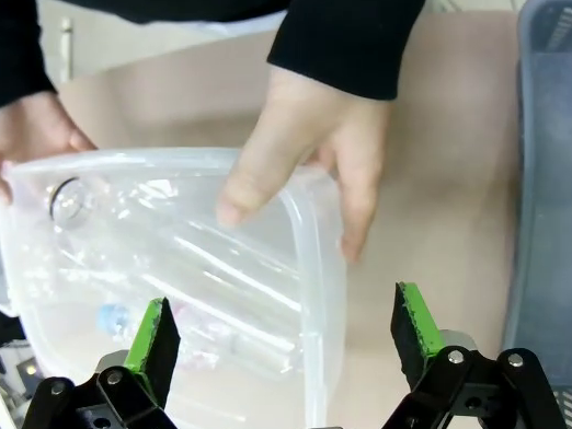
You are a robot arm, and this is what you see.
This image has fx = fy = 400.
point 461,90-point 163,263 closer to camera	point 461,90
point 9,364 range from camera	1535 millimetres
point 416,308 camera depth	134 millimetres
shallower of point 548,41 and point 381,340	point 548,41
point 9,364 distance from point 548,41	2216 millimetres
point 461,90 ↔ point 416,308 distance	213 millimetres
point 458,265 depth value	306 millimetres
